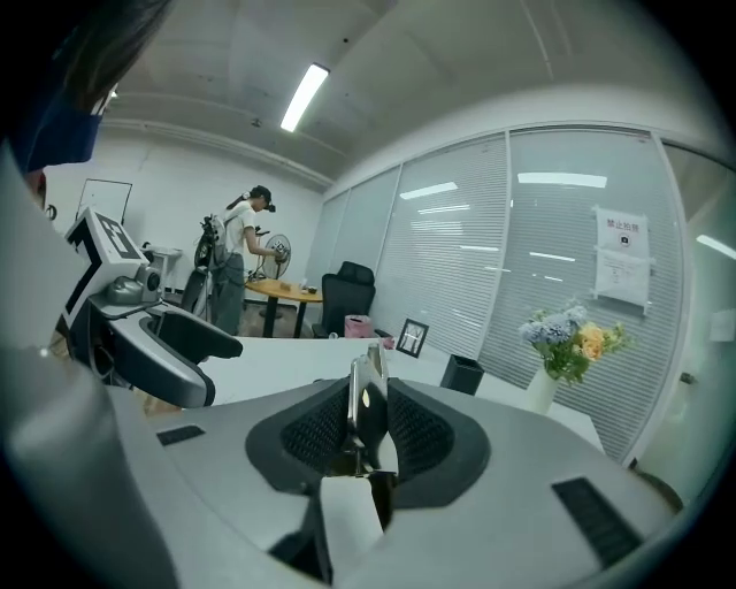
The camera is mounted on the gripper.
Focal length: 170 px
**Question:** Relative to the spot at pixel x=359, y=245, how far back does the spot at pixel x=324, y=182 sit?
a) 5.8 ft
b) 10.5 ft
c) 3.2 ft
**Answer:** c

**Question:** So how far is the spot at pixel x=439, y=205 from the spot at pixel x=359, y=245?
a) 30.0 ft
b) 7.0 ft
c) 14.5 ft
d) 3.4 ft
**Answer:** d

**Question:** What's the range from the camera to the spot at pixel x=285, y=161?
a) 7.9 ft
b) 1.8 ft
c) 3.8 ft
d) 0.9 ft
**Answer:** a

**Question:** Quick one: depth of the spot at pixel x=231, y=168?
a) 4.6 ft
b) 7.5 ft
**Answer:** b

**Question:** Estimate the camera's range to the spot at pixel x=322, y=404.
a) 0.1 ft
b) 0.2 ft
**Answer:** b

